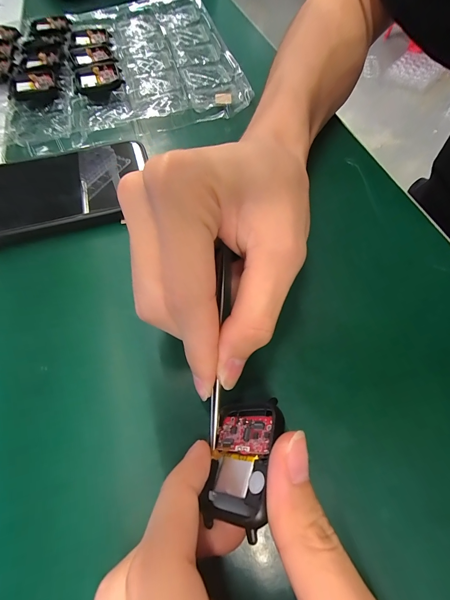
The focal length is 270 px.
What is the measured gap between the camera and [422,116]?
141.2 cm

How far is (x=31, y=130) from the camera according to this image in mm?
247

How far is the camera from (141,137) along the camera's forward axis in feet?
0.81

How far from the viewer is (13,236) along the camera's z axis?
7.24 inches

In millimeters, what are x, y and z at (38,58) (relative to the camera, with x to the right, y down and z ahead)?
(-201, -260, 295)

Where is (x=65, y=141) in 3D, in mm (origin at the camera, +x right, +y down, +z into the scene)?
(-144, -143, 248)

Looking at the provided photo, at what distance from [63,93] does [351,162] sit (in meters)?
0.29

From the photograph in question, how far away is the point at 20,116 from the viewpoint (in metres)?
0.26

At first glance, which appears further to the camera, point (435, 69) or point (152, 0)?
point (435, 69)

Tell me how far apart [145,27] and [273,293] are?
42.7 cm

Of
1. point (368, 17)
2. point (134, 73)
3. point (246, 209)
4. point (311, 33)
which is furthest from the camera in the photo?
point (134, 73)

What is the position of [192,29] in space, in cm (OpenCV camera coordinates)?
(-4.0, -33.5, 34.0)

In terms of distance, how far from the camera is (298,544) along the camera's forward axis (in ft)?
0.27

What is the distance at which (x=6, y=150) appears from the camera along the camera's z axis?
23.6cm

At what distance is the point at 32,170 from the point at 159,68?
19.4 cm

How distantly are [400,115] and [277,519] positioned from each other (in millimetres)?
1946

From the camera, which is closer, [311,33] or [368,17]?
[311,33]

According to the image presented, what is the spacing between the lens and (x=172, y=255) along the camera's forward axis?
4.13 inches

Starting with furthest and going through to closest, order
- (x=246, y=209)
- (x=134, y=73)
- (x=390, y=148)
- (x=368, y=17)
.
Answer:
(x=390, y=148) > (x=134, y=73) > (x=368, y=17) > (x=246, y=209)

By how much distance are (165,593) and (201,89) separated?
1.165 ft

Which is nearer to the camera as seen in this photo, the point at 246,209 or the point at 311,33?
the point at 246,209

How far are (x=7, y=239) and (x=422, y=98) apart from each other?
6.635 feet

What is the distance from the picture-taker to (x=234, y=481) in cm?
10.8
